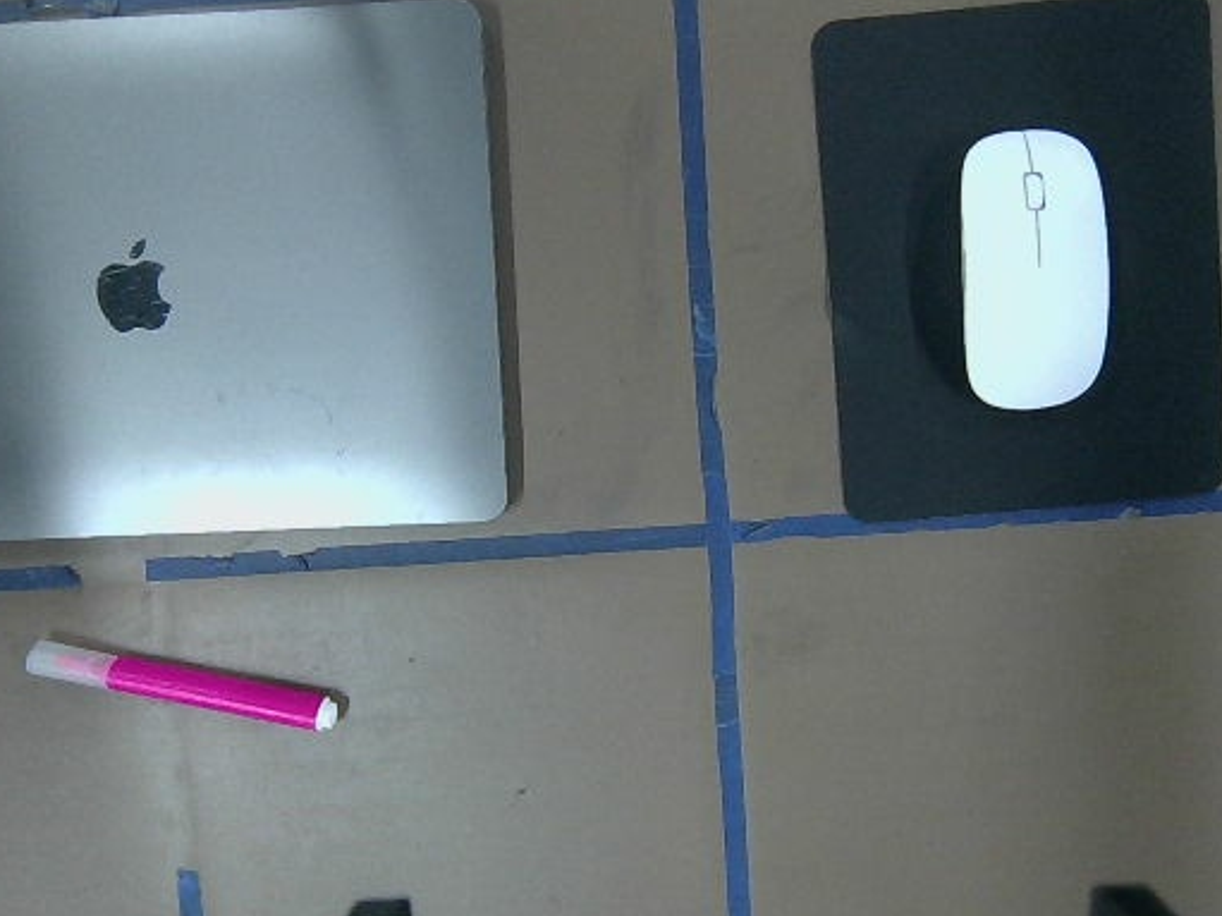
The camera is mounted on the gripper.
Prompt: Next: overall length of the mouse. Report lengths in inches.
Response: 4.4 inches

Prompt: What depth would a depth sensor at the camera report for the mouse? Report lengths in inches.
Response: 17.6 inches

Prompt: Ignore everything else; how wide is the mouse? Report lengths in inches.
Response: 2.3 inches

